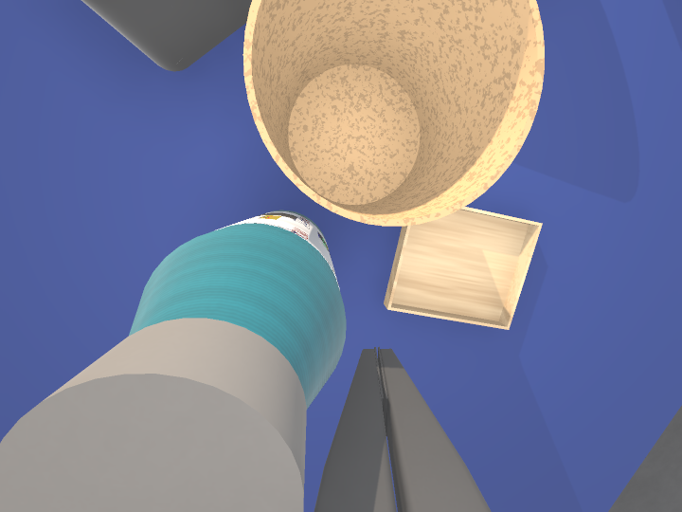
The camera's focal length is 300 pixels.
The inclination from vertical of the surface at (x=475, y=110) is 1°.
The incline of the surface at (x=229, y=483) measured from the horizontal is 0°.
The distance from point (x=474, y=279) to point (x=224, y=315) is 16 cm.
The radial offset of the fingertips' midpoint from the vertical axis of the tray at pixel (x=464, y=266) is 6 cm.
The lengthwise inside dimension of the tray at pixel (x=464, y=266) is 7 cm.
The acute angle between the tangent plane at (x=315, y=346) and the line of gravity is 22°.
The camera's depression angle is 78°.
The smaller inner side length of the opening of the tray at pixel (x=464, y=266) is 6 cm.
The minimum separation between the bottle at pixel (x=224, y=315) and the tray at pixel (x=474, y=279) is 4 cm.
